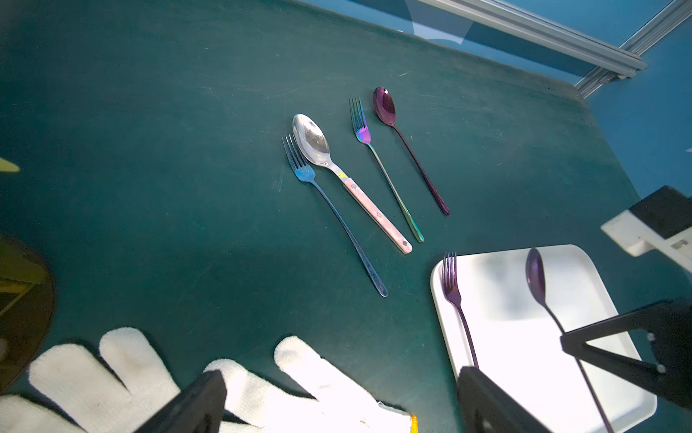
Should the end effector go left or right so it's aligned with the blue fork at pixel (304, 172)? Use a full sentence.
The blue fork at pixel (304, 172) lies to the gripper's left.

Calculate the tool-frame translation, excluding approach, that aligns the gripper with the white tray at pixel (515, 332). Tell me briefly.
Move 21.6 cm right and 15.4 cm down.

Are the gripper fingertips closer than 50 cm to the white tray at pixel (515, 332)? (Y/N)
Y

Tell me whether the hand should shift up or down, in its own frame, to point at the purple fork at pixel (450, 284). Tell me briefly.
You'd move down.

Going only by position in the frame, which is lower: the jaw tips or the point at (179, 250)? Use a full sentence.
In the frame, the jaw tips appear lower than the point at (179, 250).

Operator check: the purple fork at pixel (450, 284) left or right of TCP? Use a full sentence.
To bring the tool in line with the purple fork at pixel (450, 284), nudge it right.

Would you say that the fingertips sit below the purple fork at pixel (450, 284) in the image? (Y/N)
Y.

